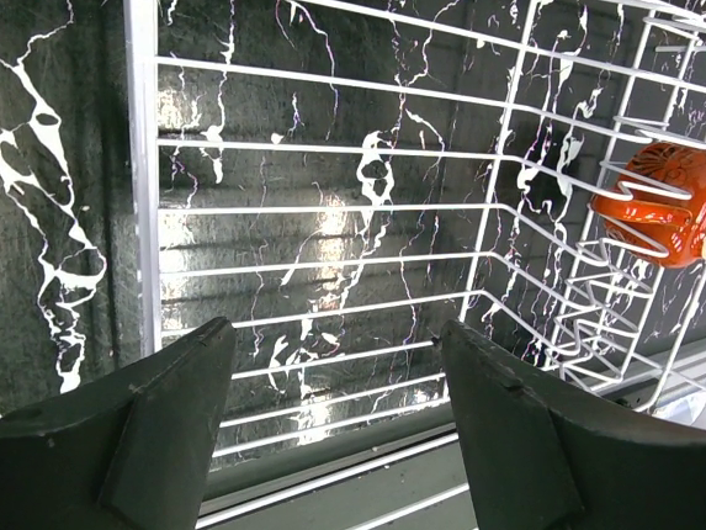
Find how much deeper pixel (620, 311) is than pixel (136, 91) in this image.
A: 28.1 cm B: 41.2 cm
Answer:
A
Quick one: depth of the reddish-brown mug at (673, 203)?
A: 29.0 cm B: 13.3 cm C: 6.1 cm
Answer:
A
Okay, pixel (564, 164) versus pixel (353, 282): which one's closer to the camera?
A: pixel (564, 164) B: pixel (353, 282)
Answer:
B
Is pixel (474, 277) farther from the camera than pixel (11, 31), or is it the other way around?
A: pixel (11, 31) B: pixel (474, 277)
Answer:
B
Along the viewing direction, how far away is pixel (493, 84)?
A: 29.3 cm B: 56.5 cm
Answer:
A
How far is pixel (474, 277) to the reddish-brown mug at (673, 203)?
A: 19.6 cm B: 12.8 cm
Answer:
B
